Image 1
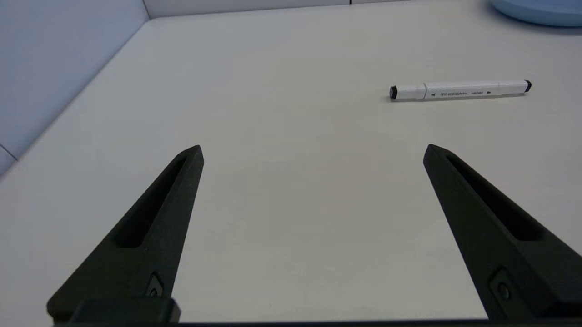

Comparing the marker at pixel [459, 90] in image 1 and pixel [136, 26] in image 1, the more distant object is pixel [136, 26] in image 1.
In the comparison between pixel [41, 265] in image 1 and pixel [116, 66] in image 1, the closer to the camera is pixel [41, 265] in image 1.
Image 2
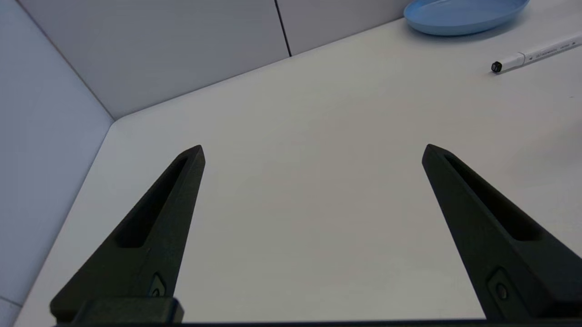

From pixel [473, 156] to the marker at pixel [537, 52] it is 8.4 inches.
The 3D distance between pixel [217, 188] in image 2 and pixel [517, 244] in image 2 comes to 13.7 inches.
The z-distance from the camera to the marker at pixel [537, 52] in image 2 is 15.3 inches.
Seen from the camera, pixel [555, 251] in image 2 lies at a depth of 2.7 inches.
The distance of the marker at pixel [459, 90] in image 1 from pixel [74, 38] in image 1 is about 19.7 inches.
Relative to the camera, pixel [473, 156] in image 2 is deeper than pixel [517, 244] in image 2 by 9.3 inches.
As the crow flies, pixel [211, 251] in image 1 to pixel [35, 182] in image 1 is 8.0 inches.
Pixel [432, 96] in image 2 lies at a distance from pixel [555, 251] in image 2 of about 14.7 inches.
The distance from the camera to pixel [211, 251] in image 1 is 8.5 inches.
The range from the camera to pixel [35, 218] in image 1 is 9.8 inches.
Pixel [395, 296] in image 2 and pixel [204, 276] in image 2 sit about 7.0 inches from each other.
